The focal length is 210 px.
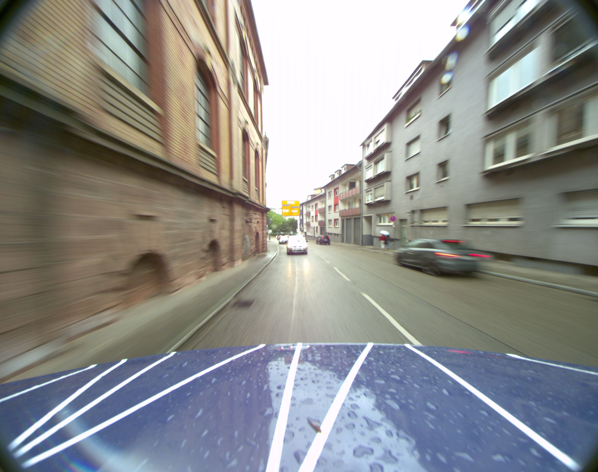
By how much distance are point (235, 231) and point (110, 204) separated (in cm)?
599

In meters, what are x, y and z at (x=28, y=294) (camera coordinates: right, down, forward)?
(-2.94, 0.61, 2.27)

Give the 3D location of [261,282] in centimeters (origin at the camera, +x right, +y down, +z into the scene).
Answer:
(-139, 160, 754)

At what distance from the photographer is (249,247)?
507 inches

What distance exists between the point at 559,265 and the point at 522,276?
1353mm

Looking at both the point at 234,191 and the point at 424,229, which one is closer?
the point at 234,191

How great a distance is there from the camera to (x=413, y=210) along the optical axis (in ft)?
55.2

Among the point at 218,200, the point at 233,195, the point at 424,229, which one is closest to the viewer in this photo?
the point at 218,200

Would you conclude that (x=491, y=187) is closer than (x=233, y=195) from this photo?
No

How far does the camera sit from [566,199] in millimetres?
7388

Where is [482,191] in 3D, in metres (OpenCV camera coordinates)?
(9.11, -2.34, 10.52)

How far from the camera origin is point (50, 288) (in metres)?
2.66

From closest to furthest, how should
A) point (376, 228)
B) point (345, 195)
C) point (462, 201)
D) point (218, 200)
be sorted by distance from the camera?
point (218, 200) < point (462, 201) < point (376, 228) < point (345, 195)

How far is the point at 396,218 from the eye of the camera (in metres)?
19.0

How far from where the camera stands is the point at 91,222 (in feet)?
10.5

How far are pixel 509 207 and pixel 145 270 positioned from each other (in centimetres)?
1387

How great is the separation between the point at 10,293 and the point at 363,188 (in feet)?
91.3

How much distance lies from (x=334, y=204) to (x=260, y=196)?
2473cm

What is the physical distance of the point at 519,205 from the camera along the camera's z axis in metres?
9.01

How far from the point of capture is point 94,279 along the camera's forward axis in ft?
10.5

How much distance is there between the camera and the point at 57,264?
8.98 ft

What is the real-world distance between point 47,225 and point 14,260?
1.98 feet

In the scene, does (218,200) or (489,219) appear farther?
(489,219)
